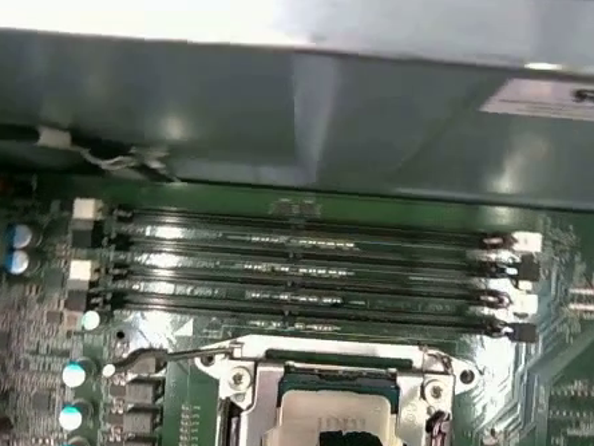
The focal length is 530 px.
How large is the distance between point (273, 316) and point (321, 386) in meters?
0.03

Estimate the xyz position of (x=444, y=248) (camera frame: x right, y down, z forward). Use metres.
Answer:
(0.053, 0.009, 0.190)

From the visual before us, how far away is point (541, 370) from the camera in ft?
0.62

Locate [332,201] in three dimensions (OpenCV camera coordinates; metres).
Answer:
(0.013, -0.008, 0.192)

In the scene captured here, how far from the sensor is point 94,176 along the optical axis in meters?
0.19

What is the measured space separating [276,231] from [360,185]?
0.03 metres

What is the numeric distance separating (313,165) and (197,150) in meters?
0.04

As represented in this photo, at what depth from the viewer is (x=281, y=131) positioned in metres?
0.13

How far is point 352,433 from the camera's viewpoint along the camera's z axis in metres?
0.16

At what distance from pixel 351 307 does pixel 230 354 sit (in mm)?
46

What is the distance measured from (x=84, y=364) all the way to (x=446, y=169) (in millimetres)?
139

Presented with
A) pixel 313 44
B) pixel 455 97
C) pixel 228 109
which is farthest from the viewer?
pixel 228 109

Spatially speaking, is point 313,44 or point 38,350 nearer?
point 313,44

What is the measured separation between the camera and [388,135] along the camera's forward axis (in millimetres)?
117

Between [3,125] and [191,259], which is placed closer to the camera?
[3,125]

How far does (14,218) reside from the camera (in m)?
0.19

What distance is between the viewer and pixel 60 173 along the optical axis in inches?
7.69

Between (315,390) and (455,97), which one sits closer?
(455,97)

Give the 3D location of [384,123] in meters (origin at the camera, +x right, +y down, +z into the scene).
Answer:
(0.018, -0.020, 0.107)

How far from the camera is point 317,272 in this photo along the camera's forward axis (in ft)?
0.62

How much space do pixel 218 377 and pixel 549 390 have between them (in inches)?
4.76

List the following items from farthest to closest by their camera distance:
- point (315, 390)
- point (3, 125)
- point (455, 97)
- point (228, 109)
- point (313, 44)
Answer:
point (315, 390) > point (3, 125) > point (228, 109) > point (455, 97) > point (313, 44)

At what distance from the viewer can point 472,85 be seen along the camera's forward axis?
8.1 cm
